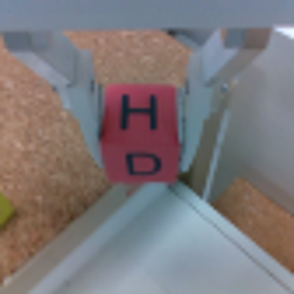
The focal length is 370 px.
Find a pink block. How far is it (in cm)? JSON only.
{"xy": [141, 138], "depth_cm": 17.2}
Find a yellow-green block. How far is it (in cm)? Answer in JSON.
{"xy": [5, 208], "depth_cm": 23.3}
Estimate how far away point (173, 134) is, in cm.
17.3
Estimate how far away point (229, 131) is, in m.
0.456
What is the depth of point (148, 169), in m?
0.192
